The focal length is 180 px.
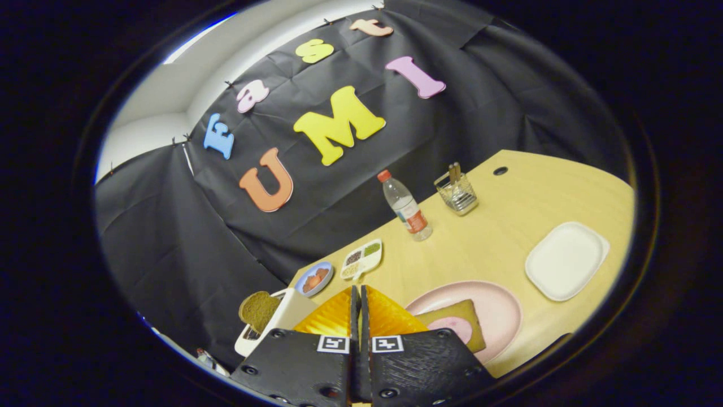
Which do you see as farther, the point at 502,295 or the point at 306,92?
the point at 306,92

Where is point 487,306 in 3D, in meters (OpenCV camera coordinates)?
(0.184, 0.174, 0.186)

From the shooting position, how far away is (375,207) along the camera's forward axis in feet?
2.813

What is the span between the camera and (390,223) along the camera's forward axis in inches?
30.48

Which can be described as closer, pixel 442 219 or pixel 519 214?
pixel 519 214

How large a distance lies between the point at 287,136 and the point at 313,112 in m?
0.188

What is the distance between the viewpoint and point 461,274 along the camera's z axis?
11.88 inches

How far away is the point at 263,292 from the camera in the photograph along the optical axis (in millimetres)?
245

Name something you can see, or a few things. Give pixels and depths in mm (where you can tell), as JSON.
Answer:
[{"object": "white toaster", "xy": [287, 316], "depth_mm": 217}, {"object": "clear water bottle", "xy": [405, 206]}, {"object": "wire holder", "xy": [457, 191]}, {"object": "white divided tray", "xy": [362, 259], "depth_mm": 581}, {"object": "small blue dish", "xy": [313, 278], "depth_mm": 605}, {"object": "wooden table", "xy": [497, 243], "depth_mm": 301}]

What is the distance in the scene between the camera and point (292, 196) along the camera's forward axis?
0.856 metres

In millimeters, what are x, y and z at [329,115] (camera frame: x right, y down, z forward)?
(-175, -492, 743)

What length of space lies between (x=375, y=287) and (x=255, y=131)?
99.7 centimetres

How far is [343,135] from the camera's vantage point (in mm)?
774

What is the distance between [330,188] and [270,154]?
1.271ft

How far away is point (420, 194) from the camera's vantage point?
33.07 inches

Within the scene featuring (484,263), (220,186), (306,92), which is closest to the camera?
(484,263)

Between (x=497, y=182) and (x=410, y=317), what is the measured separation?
1.967 feet

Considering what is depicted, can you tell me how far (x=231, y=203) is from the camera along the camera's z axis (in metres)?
0.817
